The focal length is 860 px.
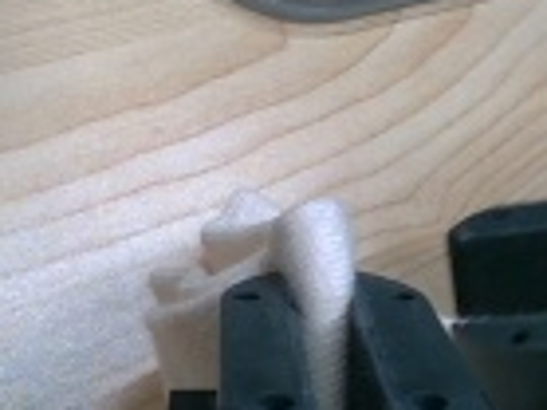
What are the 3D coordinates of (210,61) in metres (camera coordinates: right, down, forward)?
(-0.016, -0.035, 0.219)

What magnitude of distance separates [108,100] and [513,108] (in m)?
0.128

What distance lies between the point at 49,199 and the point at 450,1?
0.164 m

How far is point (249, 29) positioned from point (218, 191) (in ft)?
0.193

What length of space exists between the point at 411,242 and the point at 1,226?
0.319 feet

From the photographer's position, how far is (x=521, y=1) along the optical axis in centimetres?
30.4

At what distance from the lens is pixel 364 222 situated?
0.675 ft

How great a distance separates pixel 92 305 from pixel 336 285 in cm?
8.5

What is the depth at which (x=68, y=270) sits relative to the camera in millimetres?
164

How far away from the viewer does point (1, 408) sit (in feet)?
0.465

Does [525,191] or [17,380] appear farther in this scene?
[525,191]

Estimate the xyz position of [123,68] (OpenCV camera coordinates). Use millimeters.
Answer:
(-36, -32, 205)

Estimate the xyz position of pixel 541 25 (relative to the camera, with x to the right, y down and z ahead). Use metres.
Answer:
(0.089, -0.059, 0.300)

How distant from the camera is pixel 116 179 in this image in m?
0.183

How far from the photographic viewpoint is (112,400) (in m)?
0.151

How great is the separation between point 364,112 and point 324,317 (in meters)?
0.149

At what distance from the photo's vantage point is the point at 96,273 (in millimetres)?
166

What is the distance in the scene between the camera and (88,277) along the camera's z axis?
0.165 m

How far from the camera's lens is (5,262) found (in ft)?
0.523

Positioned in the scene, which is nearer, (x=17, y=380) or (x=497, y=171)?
(x=17, y=380)
